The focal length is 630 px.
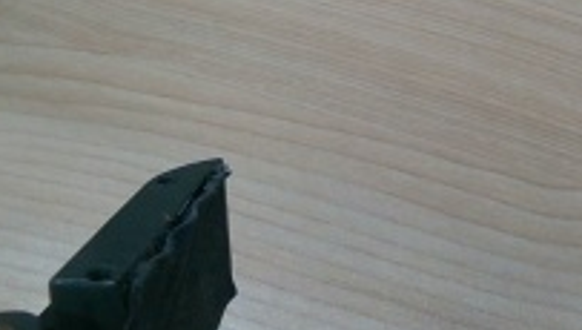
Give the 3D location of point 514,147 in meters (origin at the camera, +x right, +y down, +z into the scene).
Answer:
(0.068, -0.005, 0.181)

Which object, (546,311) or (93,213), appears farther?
(93,213)

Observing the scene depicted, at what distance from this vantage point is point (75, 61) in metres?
0.223

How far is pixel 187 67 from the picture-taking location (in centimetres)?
21.7

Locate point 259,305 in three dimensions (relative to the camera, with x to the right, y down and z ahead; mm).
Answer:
(-7, 36, 161)

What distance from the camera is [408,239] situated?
0.167 meters

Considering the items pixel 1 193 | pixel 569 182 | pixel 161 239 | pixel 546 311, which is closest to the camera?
pixel 161 239

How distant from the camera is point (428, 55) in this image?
20.8 centimetres

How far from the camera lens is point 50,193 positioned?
7.50 inches

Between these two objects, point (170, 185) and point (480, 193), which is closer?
point (170, 185)

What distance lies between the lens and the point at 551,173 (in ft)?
0.570

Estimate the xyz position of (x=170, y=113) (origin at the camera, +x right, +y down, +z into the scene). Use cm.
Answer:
(-3.7, -1.6, 20.5)

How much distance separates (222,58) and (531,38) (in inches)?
4.23

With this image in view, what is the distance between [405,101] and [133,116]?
8.6 centimetres

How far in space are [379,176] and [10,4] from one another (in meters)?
0.157

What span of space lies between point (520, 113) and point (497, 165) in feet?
0.075

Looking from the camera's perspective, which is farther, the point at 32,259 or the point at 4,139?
the point at 4,139

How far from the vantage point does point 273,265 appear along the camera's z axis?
0.549 feet

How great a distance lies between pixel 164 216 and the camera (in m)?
0.085

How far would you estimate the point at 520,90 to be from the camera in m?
0.194

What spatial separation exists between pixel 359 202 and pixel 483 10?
0.095m

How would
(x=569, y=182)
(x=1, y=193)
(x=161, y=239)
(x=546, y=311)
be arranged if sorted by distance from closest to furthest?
(x=161, y=239), (x=546, y=311), (x=569, y=182), (x=1, y=193)

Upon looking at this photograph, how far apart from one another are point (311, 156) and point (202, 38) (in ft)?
0.218
